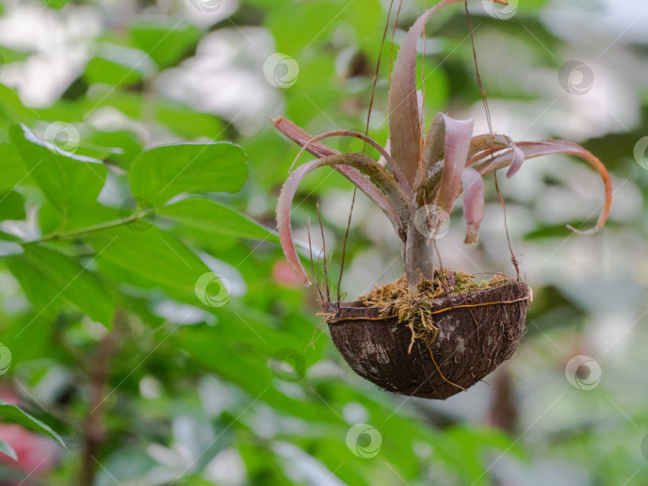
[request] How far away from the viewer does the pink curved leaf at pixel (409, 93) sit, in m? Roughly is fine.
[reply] roughly 0.61 m
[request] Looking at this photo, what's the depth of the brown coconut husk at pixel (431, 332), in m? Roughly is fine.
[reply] roughly 0.59 m
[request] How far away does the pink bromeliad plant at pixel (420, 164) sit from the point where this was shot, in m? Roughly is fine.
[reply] roughly 0.61 m
